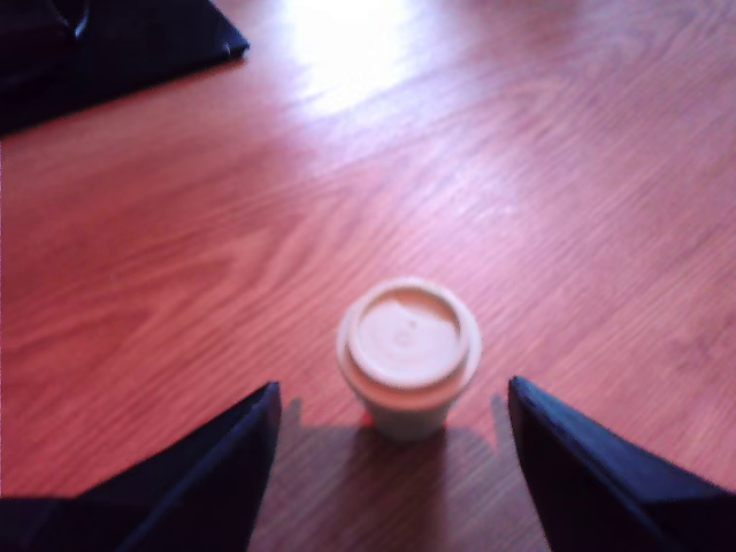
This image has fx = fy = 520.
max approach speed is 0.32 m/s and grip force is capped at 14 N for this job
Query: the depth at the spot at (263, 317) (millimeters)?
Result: 184 mm.
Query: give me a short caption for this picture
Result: open gripper over a wooden surface
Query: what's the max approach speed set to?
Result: 0.32 m/s
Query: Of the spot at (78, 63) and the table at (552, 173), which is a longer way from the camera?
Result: It's the spot at (78, 63).
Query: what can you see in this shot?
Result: a small pale cup-shaped thing with a round top, a reddish wood surface, two dark gripper fingers, and part of a black object in the top left corner.
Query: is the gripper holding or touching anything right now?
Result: no, nothing
